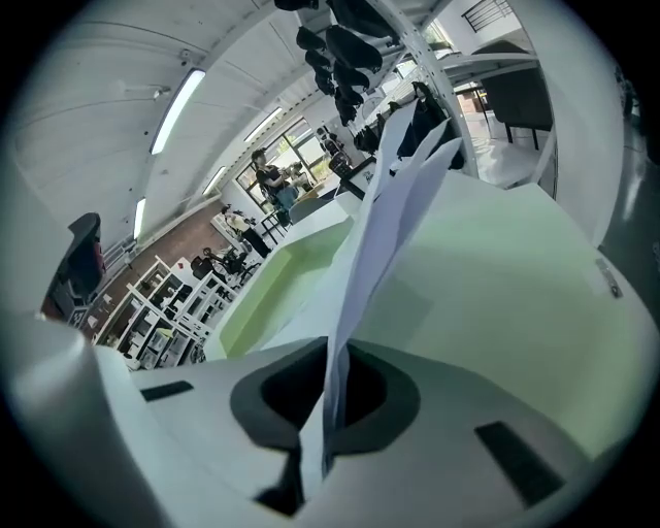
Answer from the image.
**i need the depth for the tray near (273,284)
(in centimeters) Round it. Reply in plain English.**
Approximately 33 centimeters.

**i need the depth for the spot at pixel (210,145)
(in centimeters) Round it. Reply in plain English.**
Approximately 247 centimeters.

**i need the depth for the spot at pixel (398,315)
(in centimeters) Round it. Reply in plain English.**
Approximately 15 centimeters.

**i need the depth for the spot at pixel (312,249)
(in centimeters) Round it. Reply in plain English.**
Approximately 33 centimeters.

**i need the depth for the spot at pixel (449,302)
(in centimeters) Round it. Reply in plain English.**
Approximately 13 centimeters.

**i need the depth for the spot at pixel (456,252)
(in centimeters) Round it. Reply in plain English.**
Approximately 16 centimeters.

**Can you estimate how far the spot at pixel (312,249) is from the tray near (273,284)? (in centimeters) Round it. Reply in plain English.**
approx 12 centimeters

